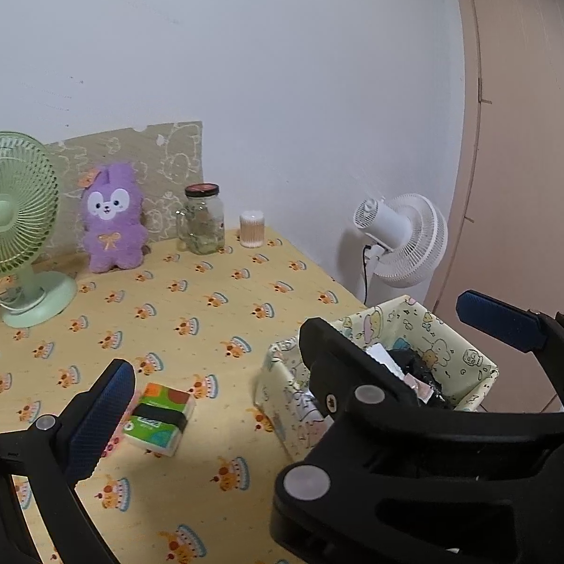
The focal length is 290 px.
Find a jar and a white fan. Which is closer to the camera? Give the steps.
Jar: pixel (200, 227), depth ≈ 58.6 cm
White fan: pixel (407, 229), depth ≈ 71.3 cm
Comparison: 58.6 < 71.3
Answer: jar
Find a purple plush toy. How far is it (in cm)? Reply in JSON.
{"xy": [111, 203], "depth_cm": 51.7}
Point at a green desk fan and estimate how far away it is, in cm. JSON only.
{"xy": [17, 216], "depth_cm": 29.8}
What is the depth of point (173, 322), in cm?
42.5
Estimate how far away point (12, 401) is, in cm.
26.4
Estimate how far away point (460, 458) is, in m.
0.040
